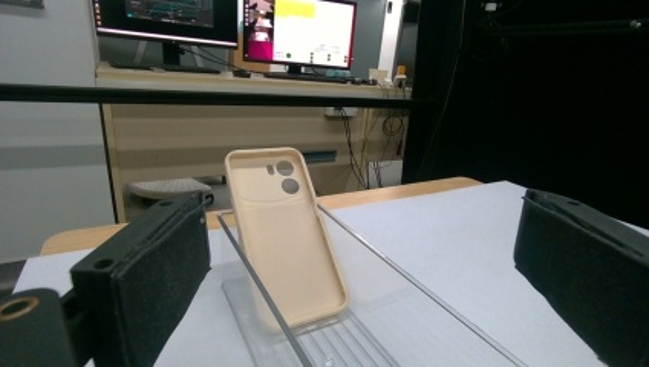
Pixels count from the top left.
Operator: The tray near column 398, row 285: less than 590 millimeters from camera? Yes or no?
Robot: yes
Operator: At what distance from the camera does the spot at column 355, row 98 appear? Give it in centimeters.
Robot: That's 131 centimeters.
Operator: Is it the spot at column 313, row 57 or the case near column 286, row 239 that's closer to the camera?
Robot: The case near column 286, row 239, it seems.
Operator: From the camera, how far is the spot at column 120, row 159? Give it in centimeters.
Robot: The spot at column 120, row 159 sits about 125 centimeters away.
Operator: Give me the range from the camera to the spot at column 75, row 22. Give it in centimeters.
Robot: That's 102 centimeters.
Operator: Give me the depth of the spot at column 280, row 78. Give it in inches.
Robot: 67 inches, roughly.
